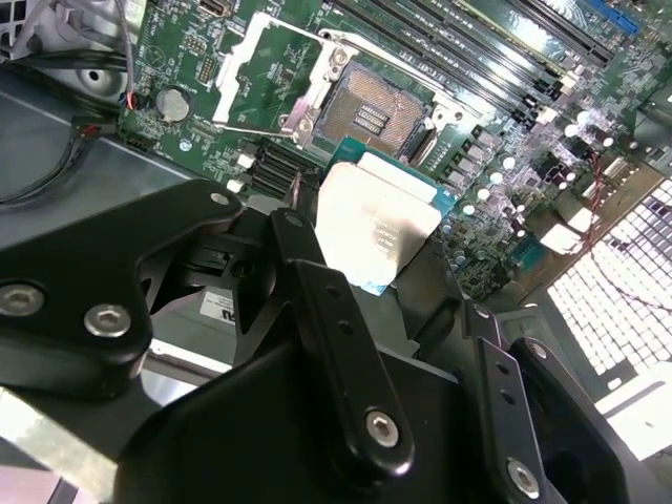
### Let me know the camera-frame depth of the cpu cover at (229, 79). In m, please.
0.202

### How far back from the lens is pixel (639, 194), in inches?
10.0

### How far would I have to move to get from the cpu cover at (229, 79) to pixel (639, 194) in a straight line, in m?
0.250

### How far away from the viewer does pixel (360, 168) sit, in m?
0.136

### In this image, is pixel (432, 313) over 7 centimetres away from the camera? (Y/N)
Y

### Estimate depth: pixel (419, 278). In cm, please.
14.6

